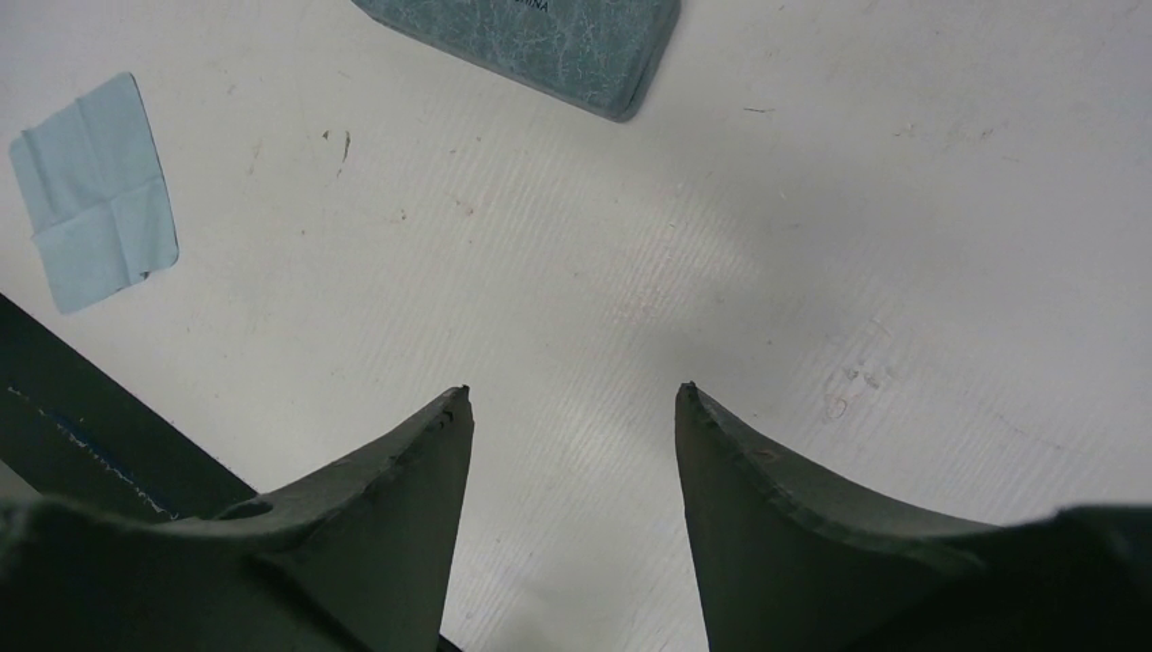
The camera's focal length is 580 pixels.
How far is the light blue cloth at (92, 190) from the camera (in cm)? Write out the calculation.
True span ~ 13.2 cm
Endpoints: (70, 106), (119, 288)
Apparent span = sqrt((119 - 70)**2 + (288 - 106)**2) = 188 px
Depth = focal length * true span / apparent span = 580 * 13.2 / 188 = 40.7 cm
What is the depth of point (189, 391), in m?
0.399
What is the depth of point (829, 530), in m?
0.061
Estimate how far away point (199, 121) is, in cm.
37.7
